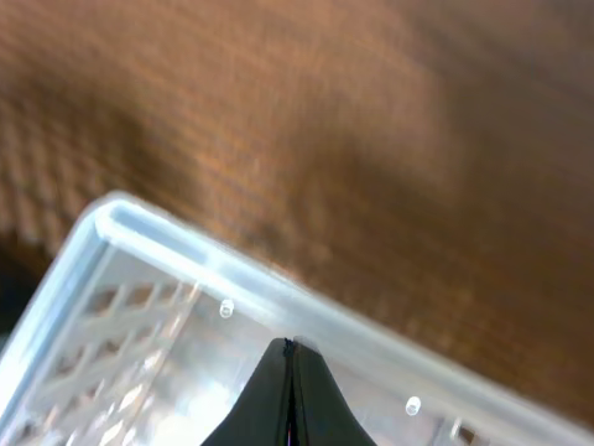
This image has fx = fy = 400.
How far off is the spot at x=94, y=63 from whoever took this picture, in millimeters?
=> 165 millimeters.
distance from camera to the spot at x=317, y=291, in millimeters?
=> 157 millimeters.
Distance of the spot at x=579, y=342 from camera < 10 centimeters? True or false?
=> False.
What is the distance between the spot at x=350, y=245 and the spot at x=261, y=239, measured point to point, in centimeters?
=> 3.5 centimeters.
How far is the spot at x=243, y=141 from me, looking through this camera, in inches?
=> 6.4 inches.
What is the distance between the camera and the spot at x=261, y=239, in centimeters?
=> 15.9 centimeters.
